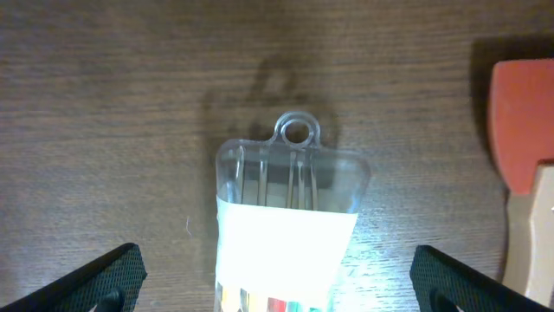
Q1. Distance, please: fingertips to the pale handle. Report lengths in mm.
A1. Roughly 169 millimeters.

